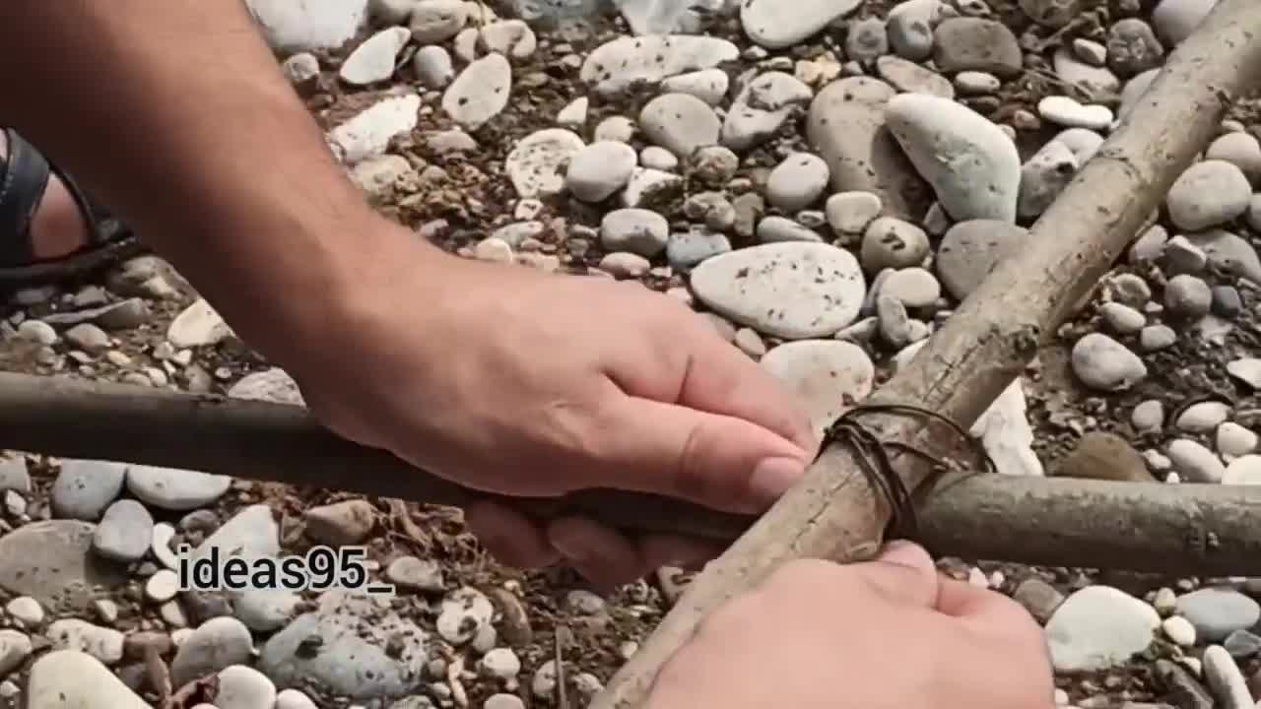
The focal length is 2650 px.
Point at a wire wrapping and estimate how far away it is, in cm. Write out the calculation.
Location: (883, 461)
Edges: (843, 413), (918, 521)
Apparent size = sqrt((918 - 843)^2 + (521 - 413)^2) = 131 px
Real size ≈ 4.0 cm
Distance from the camera = focal length * real size / apparent size = 2650 * 4.0 / 131 = 80.9 cm
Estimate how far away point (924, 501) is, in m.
0.809
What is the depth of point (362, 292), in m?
0.862
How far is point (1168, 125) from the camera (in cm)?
92.3
